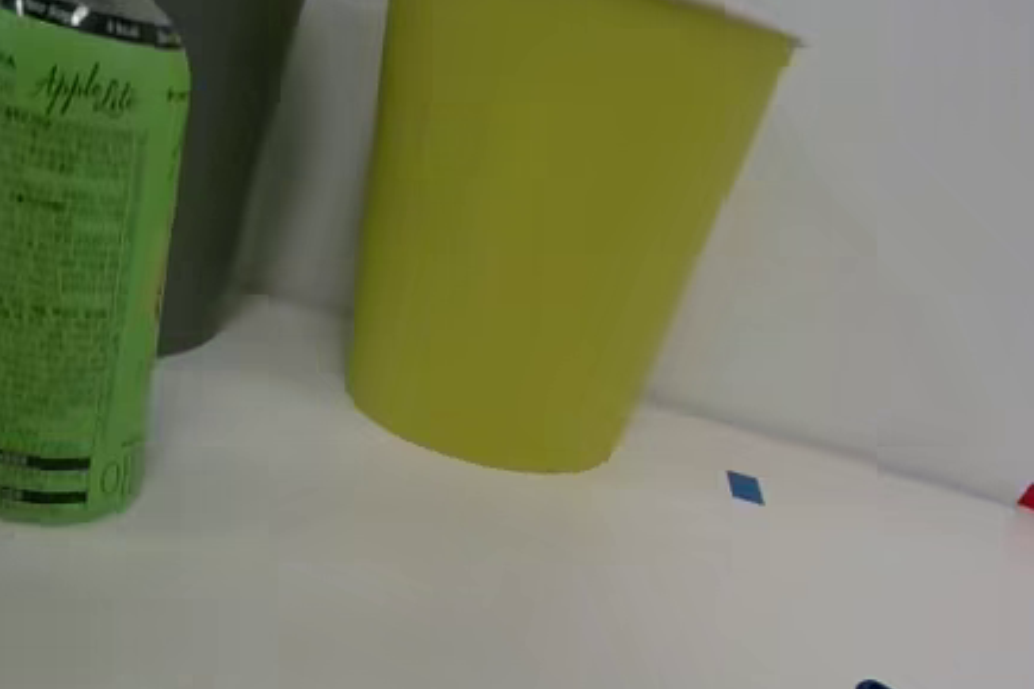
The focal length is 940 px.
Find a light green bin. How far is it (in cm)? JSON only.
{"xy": [547, 210], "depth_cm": 40.7}
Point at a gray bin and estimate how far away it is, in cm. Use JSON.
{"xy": [227, 91], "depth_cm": 42.9}
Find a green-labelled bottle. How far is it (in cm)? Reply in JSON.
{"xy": [62, 203], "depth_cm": 27.2}
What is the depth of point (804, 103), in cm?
54.8
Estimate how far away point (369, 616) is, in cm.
32.6
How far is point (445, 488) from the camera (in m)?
0.43
